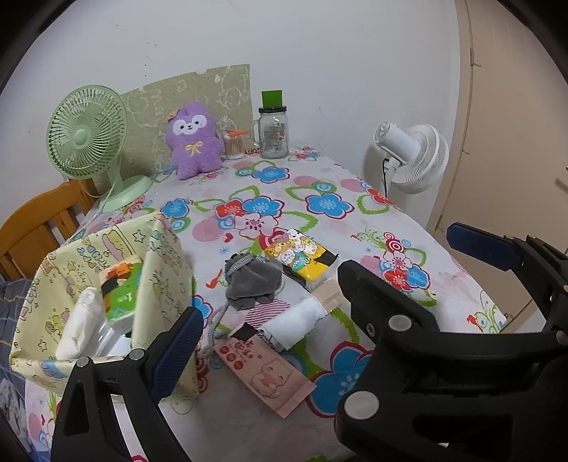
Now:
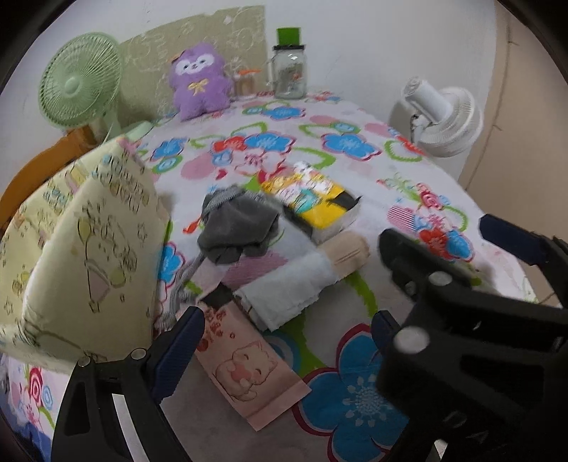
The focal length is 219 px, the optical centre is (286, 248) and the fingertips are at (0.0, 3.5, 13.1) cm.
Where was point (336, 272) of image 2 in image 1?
[325, 309]
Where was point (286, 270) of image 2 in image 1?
[292, 312]
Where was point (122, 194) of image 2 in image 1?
[169, 261]
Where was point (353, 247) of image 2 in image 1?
[334, 292]
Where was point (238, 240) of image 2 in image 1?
[256, 293]
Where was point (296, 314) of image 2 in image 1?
[300, 338]
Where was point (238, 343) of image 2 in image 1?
[264, 361]
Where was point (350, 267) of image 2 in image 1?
[333, 305]
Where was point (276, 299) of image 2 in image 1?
[287, 330]
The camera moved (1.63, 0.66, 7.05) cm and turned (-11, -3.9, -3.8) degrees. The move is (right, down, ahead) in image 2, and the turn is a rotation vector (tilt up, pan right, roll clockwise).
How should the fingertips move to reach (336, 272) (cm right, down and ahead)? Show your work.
Same point in image 1: (325, 309)
Lens distortion: small
Without the rotation = (325, 309) rotated by (11, 3.9, 3.8) degrees = (336, 269)
Shift in y = 269 - 272 = -3 px, too small to triangulate
Depth ≈ 13.8 cm
Right of the camera = (x - centre x) × depth / focal length = (336 - 286) × 13.8 / 219 = 3.2 cm
Down from the camera = (y - centre y) × depth / focal length = (272 - 248) × 13.8 / 219 = 1.5 cm
Offset = (right, down, depth) - fingertips = (3.2, 1.5, 13.8) - (0.0, 3.5, 13.1) = (3.2, -2.0, 0.7) cm
Between the fingers? maybe
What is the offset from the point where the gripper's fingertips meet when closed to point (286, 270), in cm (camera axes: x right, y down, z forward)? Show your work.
Same point in image 1: (292, 312)
Lens distortion: small
Without the rotation = (292, 312) rotated by (11, 3.9, 3.8) degrees = (304, 269)
Shift in x = 304 - 286 = 18 px
Pixels from centre = 304 - 286 = 18 px
Depth = (focal length × move right - pixels from centre × move ahead) / shift = (219 × 1.63 - 18 × 7.05) / 18 = (356.97 - 126.9) / 18 = 230.07 / 18 = 12.8 cm
Right of the camera = (x - centre x) × depth / focal length = (286 - 286) × 12.8 / 219 = 0.0 cm
Down from the camera = (y - centre y) × depth / focal length = (270 - 248) × 12.8 / 219 = 1.3 cm
Offset = (right, down, depth) - fingertips = (0.0, 1.3, 12.8) - (0.0, 3.5, 13.1) = (0.0, -2.2, -0.3) cm
Between the fingers? no
